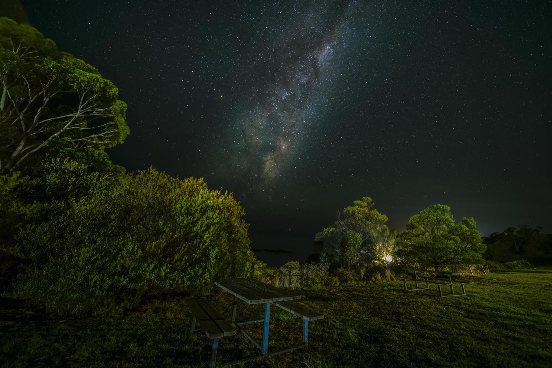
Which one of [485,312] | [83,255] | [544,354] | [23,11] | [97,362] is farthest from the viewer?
[23,11]

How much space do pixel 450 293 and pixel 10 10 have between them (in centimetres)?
2303

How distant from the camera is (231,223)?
30.7 feet

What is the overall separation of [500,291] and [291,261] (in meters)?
11.3

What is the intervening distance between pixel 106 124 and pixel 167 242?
9599 millimetres

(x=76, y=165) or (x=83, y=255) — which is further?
(x=76, y=165)

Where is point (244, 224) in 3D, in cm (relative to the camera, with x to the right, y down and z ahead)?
(-141, 183, 1003)

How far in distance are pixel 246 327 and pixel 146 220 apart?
13.0 feet

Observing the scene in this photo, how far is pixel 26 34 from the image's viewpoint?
945 cm

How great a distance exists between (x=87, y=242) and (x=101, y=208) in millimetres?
1259

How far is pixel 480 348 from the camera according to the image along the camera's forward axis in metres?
4.14

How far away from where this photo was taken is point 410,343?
172 inches

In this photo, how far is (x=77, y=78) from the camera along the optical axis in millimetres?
10016

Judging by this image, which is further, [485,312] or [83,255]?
[485,312]

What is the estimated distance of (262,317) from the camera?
602 centimetres

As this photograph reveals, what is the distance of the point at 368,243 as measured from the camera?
2211 centimetres

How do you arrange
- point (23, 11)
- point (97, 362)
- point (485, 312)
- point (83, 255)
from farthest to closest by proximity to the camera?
point (23, 11), point (485, 312), point (83, 255), point (97, 362)

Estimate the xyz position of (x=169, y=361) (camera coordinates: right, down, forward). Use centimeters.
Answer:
(-162, 271, 340)

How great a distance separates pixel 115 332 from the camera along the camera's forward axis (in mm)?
4371

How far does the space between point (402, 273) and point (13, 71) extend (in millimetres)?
24150

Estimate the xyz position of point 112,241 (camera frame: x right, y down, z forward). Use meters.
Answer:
(-4.10, 1.44, 5.58)

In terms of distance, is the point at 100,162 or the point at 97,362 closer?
the point at 97,362

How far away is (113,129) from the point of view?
40.0 feet
